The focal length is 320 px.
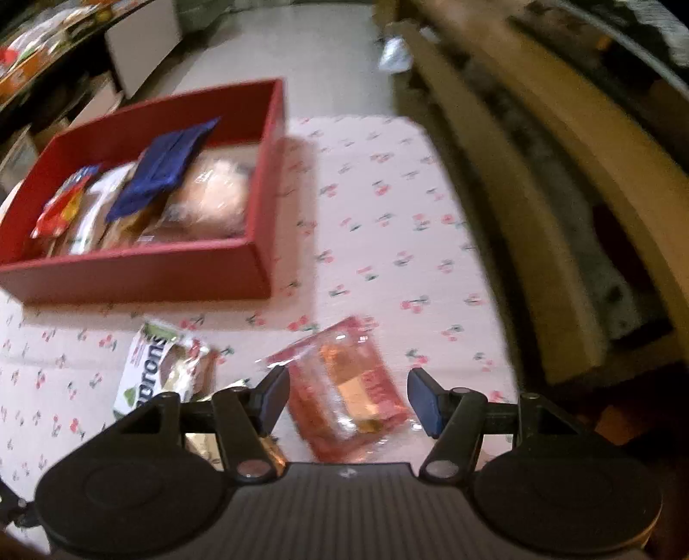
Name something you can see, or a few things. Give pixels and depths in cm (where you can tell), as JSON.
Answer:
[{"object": "red clear-wrapped snack", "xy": [349, 396]}, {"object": "blue packet", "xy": [166, 172], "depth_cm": 18.3}]

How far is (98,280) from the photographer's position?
173 mm

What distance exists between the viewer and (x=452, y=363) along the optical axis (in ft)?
0.683

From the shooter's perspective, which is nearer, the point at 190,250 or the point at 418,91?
the point at 190,250

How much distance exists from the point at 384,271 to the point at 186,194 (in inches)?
5.99

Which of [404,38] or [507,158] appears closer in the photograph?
[507,158]

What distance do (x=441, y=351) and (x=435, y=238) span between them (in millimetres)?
94

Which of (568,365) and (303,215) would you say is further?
(303,215)

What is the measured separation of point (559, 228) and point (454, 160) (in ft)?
1.225

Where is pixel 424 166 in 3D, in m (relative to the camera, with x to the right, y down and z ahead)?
(0.076, -0.129, 0.289)

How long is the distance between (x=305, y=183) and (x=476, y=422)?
0.808ft

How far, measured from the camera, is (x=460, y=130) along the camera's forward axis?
0.336 m

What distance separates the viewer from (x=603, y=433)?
0.657 feet

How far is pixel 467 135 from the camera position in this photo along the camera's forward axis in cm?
32.3

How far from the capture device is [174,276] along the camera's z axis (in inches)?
7.01

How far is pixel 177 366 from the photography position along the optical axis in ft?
0.587

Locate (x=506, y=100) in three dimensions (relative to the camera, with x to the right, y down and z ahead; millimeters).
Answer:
(189, -236, 294)

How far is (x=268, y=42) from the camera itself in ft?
3.641
